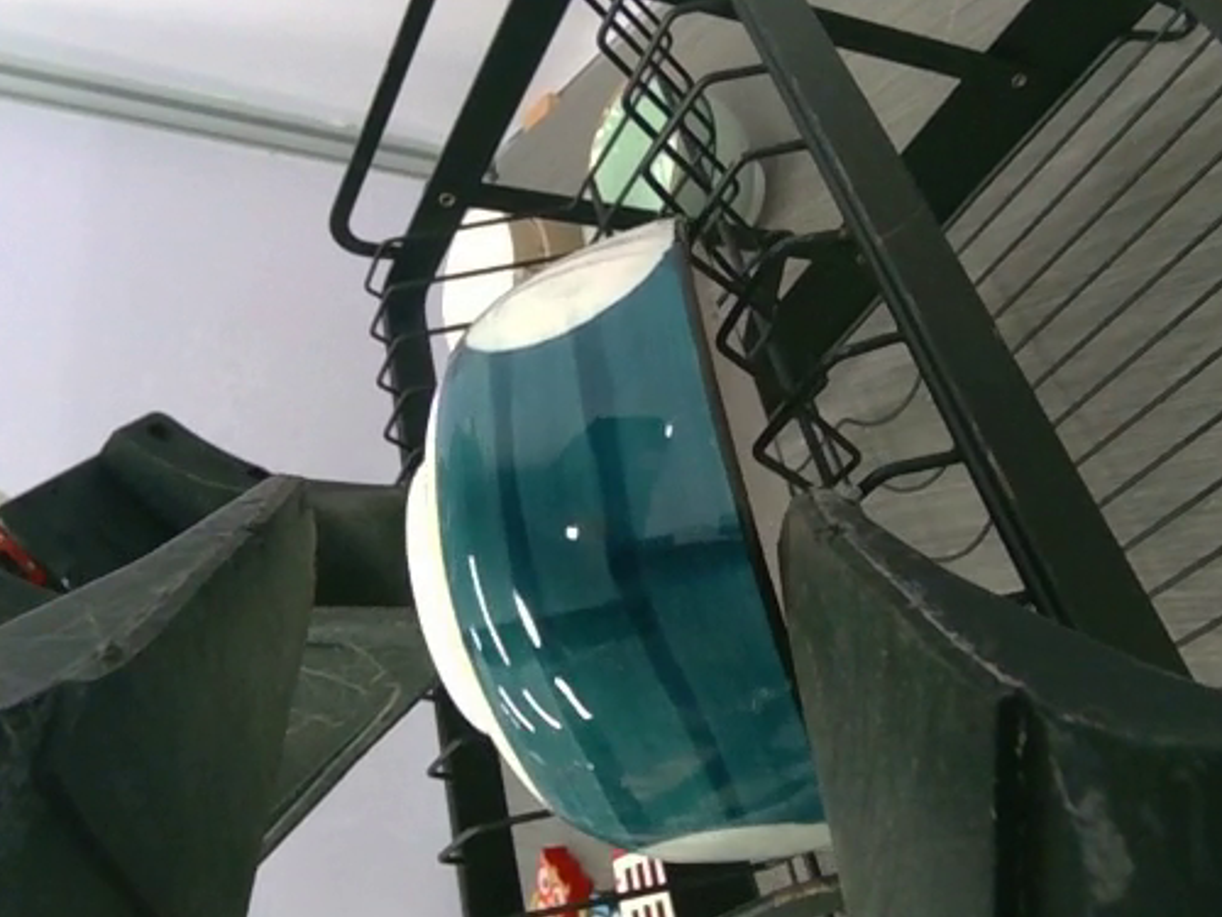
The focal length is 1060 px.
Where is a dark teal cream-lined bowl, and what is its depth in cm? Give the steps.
Position in the image: (582, 536)
Edge pixels: (533, 276), (650, 854)
Apparent span = √((650 - 533)² + (854 - 276)²) = 590 px
True span ≈ 8.6 cm
Distance = focal length · true span / apparent span = 1060 · 8.6 / 590 = 15.5 cm
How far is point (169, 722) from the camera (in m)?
0.091
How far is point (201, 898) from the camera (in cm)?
9.9
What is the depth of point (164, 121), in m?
0.926
